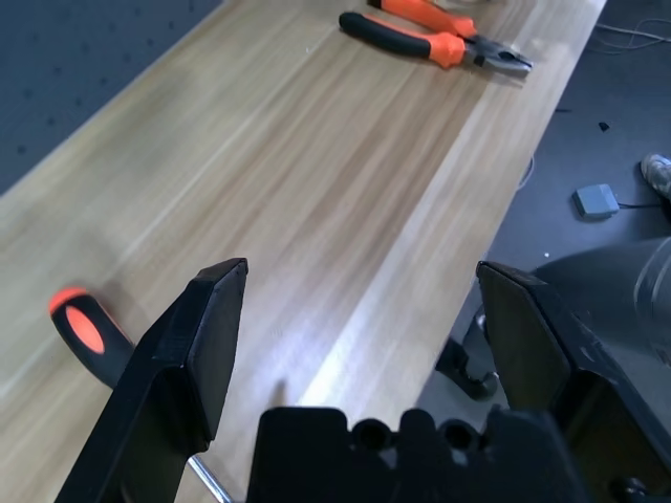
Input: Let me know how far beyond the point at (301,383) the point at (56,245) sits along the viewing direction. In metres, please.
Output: 0.034 m
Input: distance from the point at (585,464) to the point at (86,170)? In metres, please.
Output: 0.308 m
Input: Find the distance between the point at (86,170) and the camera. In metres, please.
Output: 0.277 m
